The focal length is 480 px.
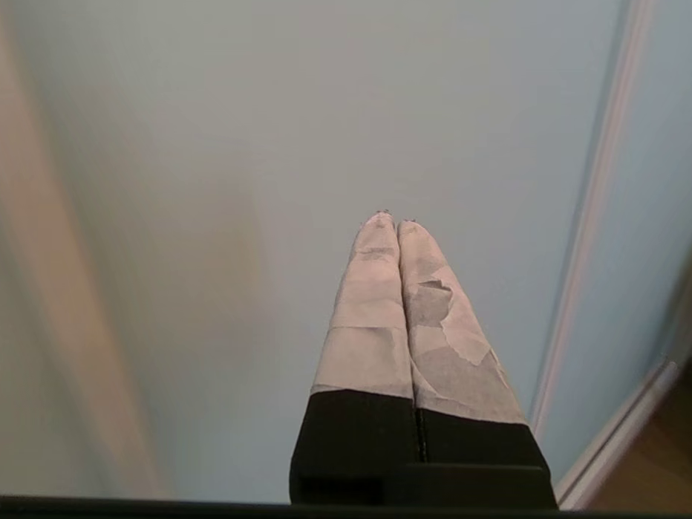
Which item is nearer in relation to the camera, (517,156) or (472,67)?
(472,67)

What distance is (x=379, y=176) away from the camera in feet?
1.458

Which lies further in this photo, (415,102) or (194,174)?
(415,102)

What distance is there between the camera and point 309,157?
38.5cm

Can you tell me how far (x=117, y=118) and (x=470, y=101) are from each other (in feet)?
1.139

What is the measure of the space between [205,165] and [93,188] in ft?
0.264

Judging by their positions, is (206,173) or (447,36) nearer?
(206,173)

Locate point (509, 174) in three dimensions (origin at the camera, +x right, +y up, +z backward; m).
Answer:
(0.199, 0.103, -0.577)

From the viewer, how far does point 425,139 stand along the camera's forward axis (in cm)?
46.8

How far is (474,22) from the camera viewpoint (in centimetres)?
44.2

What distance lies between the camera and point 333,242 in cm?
42.9

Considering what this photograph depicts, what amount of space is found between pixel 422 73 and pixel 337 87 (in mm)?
98

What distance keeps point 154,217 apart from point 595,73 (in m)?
0.587

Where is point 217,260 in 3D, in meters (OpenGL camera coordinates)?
(-0.090, -0.001, -0.332)

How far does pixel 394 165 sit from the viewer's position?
1.484 ft

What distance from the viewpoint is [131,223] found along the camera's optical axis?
28.6 centimetres

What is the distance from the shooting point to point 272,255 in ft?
1.209
